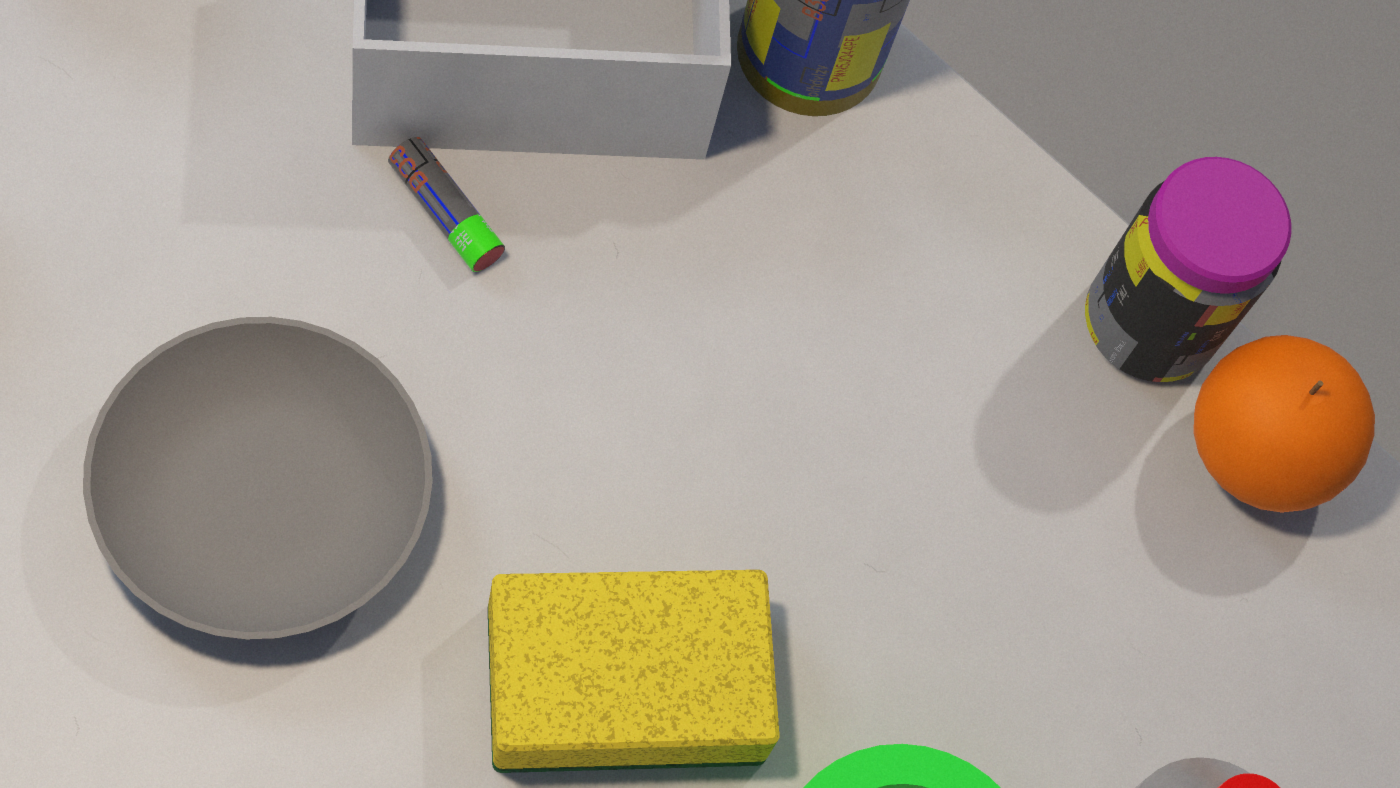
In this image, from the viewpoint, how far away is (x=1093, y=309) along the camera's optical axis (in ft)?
3.723

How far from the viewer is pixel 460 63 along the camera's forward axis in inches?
42.27

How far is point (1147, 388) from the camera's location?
114.4 cm

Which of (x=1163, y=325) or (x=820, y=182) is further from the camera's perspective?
(x=820, y=182)

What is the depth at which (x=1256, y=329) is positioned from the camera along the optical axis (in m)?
1.963

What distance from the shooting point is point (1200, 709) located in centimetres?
108.8

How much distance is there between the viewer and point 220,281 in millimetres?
1105

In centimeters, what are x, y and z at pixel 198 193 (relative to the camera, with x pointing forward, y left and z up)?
(112.0, 22.2, 8.9)

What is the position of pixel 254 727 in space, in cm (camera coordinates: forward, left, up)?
(103.2, 18.2, -13.6)

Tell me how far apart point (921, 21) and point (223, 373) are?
1.069 meters

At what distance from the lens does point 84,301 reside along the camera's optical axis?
1.093 m

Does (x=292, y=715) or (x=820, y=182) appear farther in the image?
(x=820, y=182)

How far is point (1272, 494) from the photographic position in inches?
42.67

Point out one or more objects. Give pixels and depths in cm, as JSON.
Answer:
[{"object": "jar", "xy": [1188, 269], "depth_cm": 104.8}, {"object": "bowl", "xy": [257, 477], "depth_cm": 106.9}]

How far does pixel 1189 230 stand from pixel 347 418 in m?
0.364

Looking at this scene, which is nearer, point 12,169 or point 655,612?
point 655,612

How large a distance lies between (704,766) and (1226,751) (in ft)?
0.743

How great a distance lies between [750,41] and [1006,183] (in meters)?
0.137
